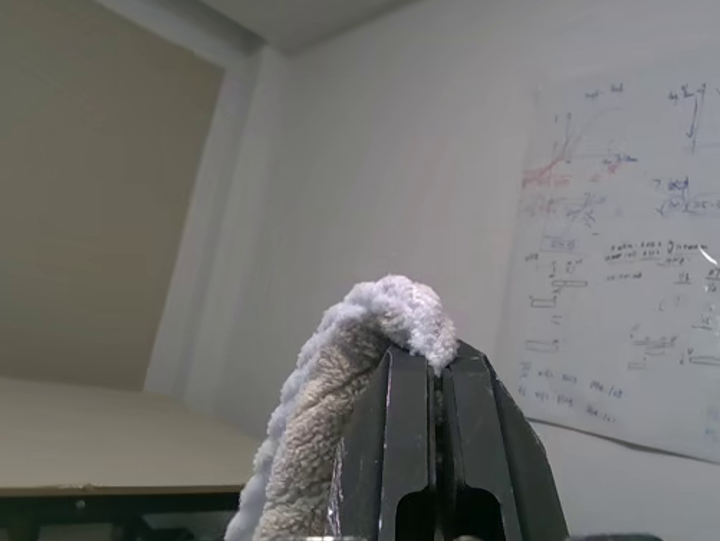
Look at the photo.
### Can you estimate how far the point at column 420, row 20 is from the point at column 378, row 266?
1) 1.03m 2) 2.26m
1) 1.03m

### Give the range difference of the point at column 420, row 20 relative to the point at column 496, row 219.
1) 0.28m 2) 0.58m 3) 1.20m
2) 0.58m

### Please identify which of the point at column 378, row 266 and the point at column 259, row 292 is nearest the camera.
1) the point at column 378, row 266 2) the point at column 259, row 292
1) the point at column 378, row 266

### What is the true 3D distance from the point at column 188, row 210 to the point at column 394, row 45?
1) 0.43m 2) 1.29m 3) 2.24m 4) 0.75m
2) 1.29m

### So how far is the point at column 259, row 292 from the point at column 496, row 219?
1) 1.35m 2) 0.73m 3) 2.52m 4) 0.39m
1) 1.35m

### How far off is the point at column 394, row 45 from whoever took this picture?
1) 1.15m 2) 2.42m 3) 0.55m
2) 2.42m

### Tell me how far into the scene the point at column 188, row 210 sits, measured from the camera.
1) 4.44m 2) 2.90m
2) 2.90m

